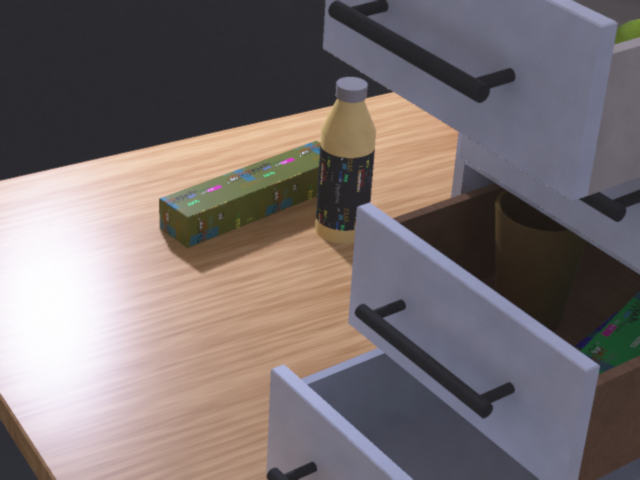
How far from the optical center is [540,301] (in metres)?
1.06

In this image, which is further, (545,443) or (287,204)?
(287,204)

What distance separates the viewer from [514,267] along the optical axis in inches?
41.17

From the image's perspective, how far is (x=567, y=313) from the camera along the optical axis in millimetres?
1104

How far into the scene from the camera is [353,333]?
129.3 centimetres

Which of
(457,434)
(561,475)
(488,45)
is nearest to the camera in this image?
(488,45)

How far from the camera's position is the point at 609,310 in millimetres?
1111

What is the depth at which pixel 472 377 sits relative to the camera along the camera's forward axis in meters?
0.97

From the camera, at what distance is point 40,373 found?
1219 millimetres

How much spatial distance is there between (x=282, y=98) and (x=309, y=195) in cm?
208.7

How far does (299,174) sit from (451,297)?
0.53 m

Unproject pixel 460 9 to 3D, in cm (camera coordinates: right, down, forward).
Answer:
(8.0, -13.2, 81.1)

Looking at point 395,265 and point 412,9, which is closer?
point 412,9

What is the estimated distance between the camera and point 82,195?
4.847 ft

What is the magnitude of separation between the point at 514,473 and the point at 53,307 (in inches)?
17.92

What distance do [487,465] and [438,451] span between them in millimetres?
41

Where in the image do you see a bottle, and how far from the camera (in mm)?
[345,162], 1375 mm

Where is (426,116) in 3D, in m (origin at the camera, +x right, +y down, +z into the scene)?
(0.126, -0.146, 1.674)
